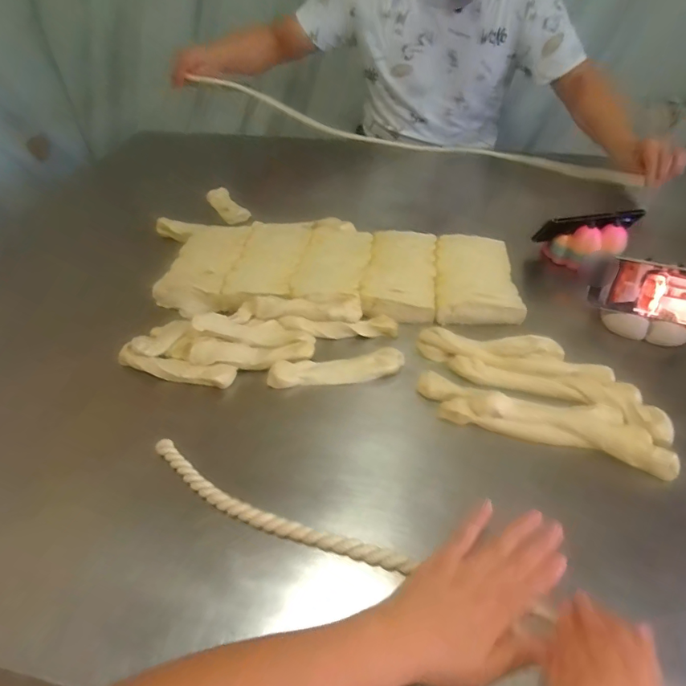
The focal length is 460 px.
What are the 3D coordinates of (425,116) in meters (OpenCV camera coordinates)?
(0.214, -0.589, 1.190)

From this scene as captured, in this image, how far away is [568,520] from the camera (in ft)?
1.47

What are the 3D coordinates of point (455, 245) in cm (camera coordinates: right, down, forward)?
(18.3, -15.8, 74.2)

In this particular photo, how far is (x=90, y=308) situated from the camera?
85.7cm

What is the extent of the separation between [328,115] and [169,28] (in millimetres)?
583

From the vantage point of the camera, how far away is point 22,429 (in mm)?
839

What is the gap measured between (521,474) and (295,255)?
459 mm

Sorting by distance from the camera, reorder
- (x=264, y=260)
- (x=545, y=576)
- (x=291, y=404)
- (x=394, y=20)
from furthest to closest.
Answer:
(x=394, y=20), (x=264, y=260), (x=291, y=404), (x=545, y=576)

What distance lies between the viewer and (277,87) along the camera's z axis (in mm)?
1434

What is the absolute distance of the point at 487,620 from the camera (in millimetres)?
360

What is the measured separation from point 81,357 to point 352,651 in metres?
0.76

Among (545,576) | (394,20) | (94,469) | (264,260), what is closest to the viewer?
(545,576)

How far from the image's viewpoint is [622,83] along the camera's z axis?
4.425ft

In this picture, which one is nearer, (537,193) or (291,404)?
(291,404)

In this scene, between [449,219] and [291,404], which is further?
[449,219]

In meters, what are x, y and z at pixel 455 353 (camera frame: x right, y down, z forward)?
(0.148, 0.014, 0.605)

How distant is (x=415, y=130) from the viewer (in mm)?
1216

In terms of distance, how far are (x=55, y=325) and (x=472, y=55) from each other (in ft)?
3.59

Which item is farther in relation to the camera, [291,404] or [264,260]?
[264,260]

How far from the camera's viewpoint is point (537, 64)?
1.08 m

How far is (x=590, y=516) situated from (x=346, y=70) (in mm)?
1395

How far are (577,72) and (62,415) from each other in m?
1.32

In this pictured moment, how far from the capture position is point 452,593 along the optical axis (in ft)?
1.22
